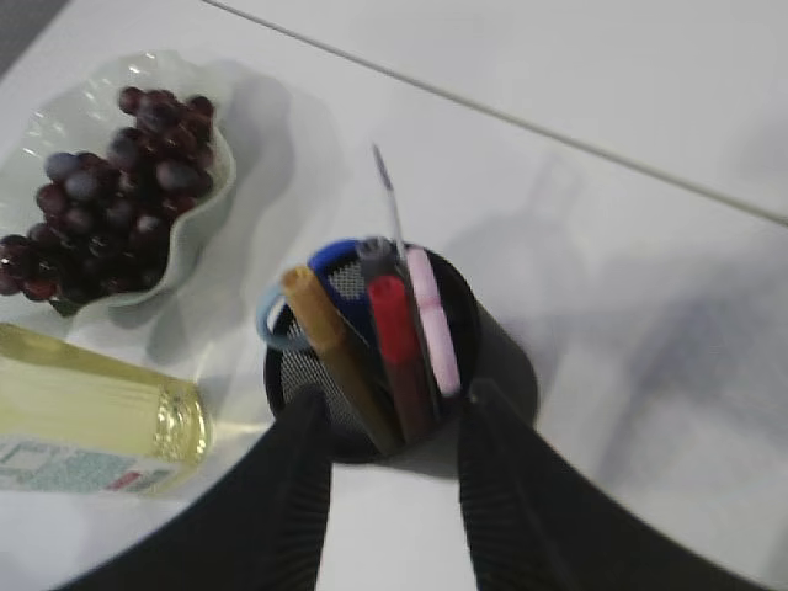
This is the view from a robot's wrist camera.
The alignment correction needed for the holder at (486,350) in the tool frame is 1.3 inches right and 1.4 inches down.
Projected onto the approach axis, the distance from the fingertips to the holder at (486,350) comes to 2.9 inches.
